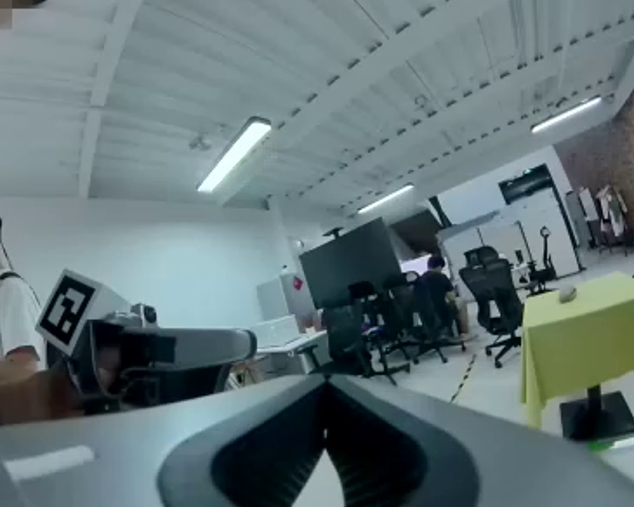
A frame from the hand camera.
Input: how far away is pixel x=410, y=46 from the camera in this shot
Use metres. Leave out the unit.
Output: 1.632
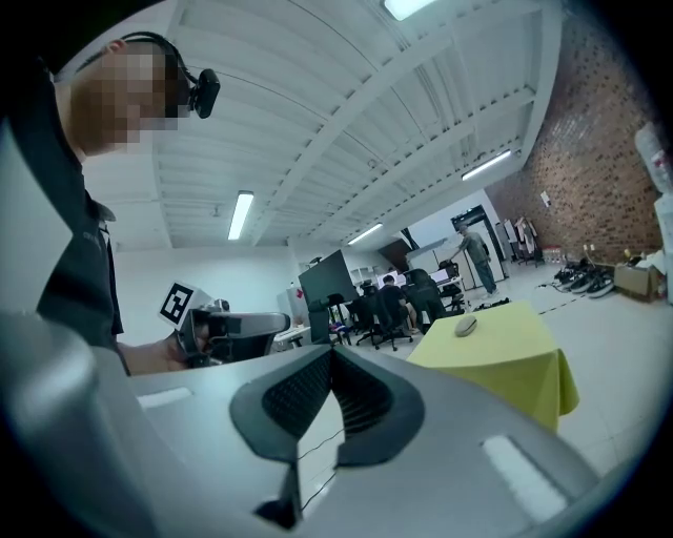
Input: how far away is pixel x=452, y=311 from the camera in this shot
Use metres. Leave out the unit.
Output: 1.635
